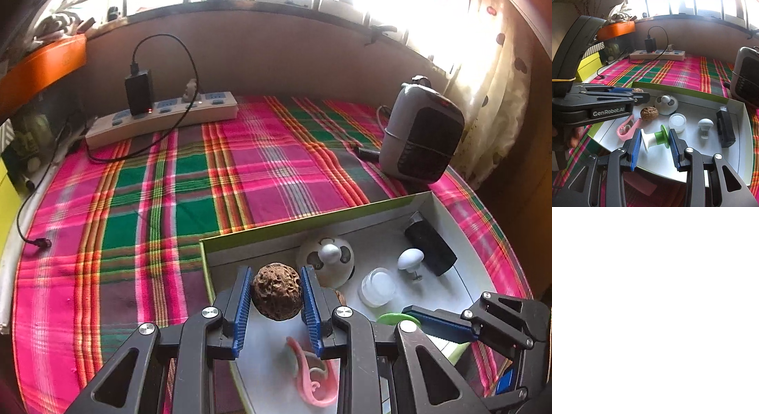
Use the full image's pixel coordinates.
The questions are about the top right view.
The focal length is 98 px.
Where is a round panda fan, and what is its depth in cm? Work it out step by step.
Position in the image: (666, 104)
Edge pixels: (654, 105), (678, 105)
Span in the image = 678 - 654 = 24 px
Physical span ~ 4.3 cm
Distance from the camera = focal length * physical span / span in the image = 98 * 4.3 / 24 = 17.6 cm
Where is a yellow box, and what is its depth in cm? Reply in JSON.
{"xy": [589, 66], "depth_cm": 36.6}
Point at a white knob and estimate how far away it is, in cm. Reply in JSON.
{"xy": [705, 125], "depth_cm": 13.0}
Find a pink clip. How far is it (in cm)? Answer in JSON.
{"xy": [625, 129], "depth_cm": 14.7}
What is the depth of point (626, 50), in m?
0.508
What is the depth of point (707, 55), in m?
0.392
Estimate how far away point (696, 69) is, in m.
0.293
